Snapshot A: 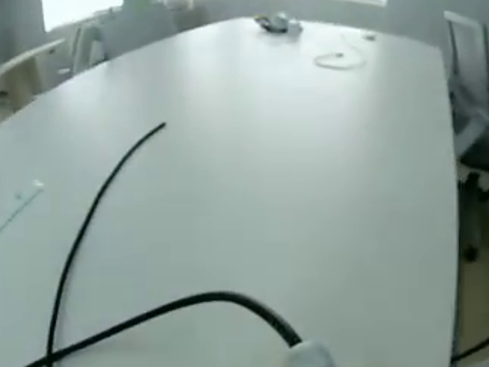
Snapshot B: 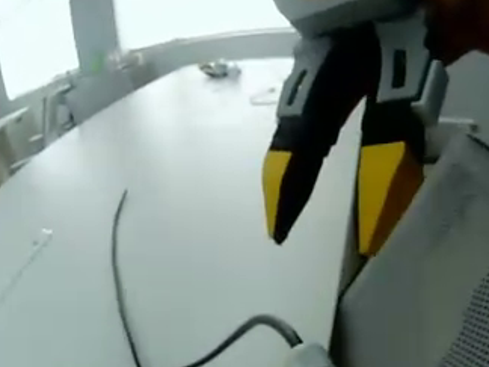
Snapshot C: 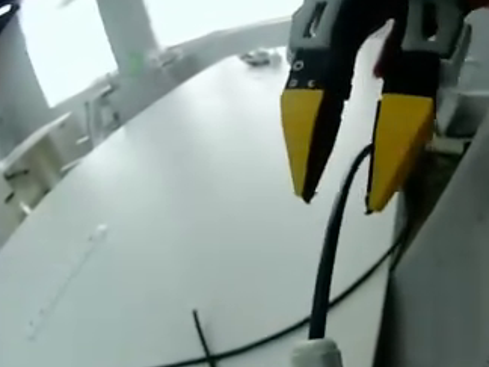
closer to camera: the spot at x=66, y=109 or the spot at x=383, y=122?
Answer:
The spot at x=383, y=122.
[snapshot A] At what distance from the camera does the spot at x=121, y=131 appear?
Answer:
22.0 inches.
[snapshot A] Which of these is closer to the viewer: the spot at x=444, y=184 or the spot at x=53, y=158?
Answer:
The spot at x=444, y=184.
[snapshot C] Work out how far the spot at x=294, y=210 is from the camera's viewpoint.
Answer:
19.4 inches.
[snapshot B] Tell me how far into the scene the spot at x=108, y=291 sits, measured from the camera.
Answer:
16.4 inches.
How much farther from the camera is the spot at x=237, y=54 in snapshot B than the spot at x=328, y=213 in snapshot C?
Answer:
76.6 inches.
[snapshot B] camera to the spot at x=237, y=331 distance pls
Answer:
13.0 inches.
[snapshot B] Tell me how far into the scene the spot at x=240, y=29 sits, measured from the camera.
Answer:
92.6 inches.
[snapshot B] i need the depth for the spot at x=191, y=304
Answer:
14.8 inches.
